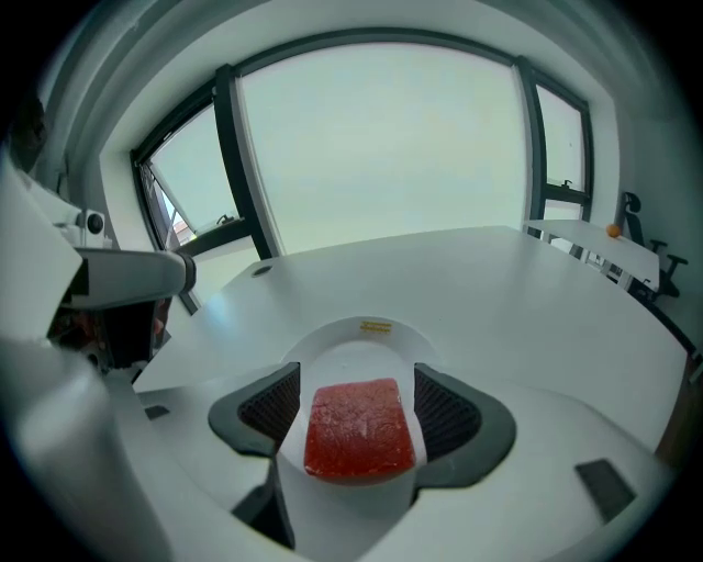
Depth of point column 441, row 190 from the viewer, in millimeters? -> 563mm.
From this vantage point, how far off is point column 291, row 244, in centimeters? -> 77.1cm.
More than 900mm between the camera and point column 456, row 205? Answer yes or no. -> No.
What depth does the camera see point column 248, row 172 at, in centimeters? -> 56.5cm.
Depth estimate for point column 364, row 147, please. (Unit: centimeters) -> 51.6cm.
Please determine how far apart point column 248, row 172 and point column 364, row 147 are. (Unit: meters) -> 0.487m.
